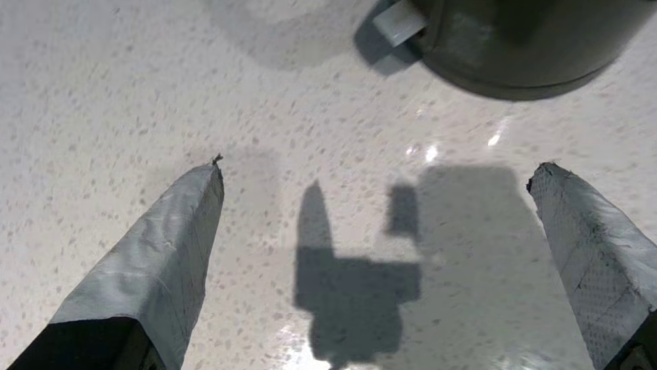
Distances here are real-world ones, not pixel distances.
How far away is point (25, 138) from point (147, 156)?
8.0 centimetres

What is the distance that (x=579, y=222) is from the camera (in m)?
0.099

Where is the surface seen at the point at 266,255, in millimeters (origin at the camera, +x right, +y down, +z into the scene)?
(-33, 38, 228)

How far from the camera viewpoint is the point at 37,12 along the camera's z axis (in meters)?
0.289

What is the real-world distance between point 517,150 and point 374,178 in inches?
3.10

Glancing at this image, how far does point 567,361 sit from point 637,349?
0.147 m

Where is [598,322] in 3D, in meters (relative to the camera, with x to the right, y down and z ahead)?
(0.059, 0.030, 0.090)

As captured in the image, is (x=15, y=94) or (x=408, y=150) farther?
(x=15, y=94)

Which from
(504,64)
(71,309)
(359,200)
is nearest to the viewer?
(71,309)

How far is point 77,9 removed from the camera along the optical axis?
28.7 centimetres

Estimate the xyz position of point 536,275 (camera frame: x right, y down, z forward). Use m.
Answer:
(0.106, 0.046, 0.211)

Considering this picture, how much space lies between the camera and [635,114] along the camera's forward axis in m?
0.227

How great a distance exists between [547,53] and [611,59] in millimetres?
57

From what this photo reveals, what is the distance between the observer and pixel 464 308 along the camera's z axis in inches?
8.27

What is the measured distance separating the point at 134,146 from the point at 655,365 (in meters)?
0.257

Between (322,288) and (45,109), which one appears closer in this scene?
(322,288)

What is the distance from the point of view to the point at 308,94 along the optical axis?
0.251 metres

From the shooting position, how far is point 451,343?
0.677ft

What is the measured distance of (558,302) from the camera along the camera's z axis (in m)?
0.206

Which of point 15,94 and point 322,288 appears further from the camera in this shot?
point 15,94

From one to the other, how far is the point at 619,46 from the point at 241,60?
203 mm

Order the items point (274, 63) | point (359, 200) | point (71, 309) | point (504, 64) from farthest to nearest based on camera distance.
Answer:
point (274, 63) → point (359, 200) → point (504, 64) → point (71, 309)

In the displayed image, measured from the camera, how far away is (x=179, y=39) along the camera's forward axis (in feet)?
0.896
